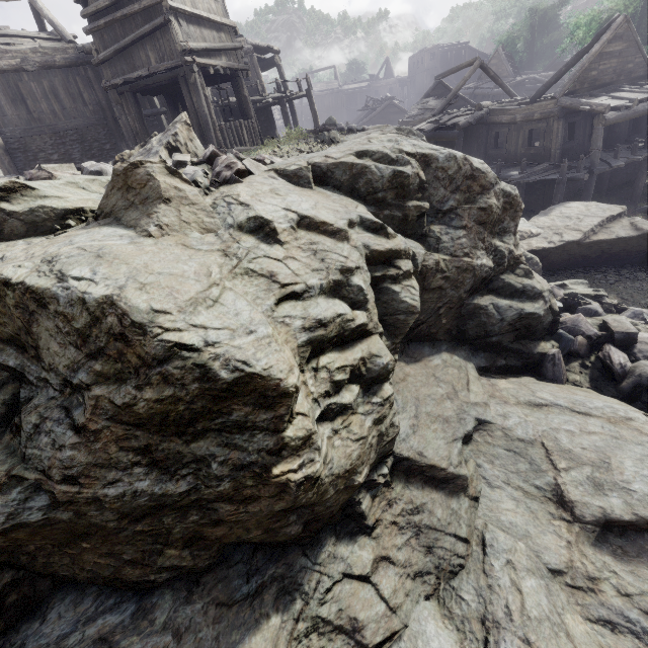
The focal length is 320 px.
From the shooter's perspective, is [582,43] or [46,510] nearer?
[46,510]

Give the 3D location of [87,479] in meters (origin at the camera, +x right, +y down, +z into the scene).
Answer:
(-1.97, 1.30, 2.70)

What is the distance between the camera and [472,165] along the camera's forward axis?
24.7 ft

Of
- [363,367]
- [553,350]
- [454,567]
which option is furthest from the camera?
[553,350]

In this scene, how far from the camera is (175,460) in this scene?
114 inches

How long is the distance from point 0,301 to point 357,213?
179 inches

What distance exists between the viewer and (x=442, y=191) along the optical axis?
7.44 metres

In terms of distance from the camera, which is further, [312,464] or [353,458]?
[353,458]

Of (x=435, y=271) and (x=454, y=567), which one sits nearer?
(x=454, y=567)

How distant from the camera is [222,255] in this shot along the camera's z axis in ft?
12.1

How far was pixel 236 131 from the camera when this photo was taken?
12.5 m

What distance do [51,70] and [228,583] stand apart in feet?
73.0

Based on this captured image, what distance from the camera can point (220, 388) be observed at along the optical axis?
270cm

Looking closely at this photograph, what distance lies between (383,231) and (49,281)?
443 centimetres

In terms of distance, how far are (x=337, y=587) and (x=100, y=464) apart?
3.39 metres

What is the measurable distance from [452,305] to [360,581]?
19.0 ft

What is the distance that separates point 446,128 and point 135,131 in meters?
20.9

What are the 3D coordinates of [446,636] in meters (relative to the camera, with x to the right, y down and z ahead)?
(1.56, 3.99, 4.14)

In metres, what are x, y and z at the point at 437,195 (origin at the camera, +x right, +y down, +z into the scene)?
(2.61, -2.94, 7.44)

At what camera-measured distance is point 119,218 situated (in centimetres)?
382

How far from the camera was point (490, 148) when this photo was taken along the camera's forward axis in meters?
21.1

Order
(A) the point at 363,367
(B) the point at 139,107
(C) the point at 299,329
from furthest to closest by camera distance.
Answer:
(B) the point at 139,107 → (A) the point at 363,367 → (C) the point at 299,329

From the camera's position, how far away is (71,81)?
15797mm
